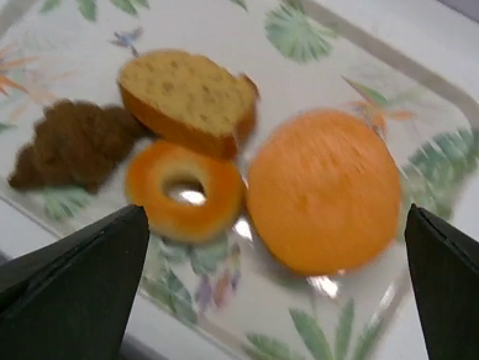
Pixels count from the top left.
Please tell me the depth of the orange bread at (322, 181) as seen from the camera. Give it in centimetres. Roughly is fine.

~34cm

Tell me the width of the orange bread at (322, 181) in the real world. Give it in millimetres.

~107mm

